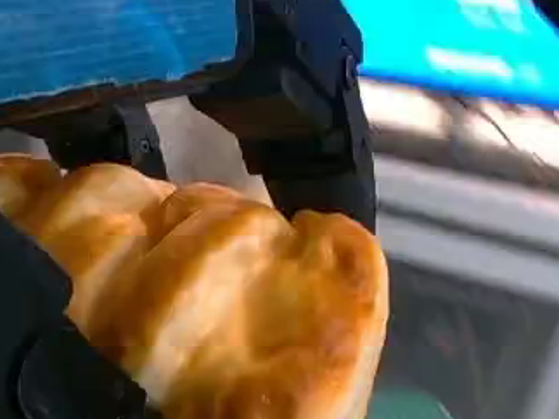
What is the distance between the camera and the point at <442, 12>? 45.3 in
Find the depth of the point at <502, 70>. 45.6 in
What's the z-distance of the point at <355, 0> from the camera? 46.1 in
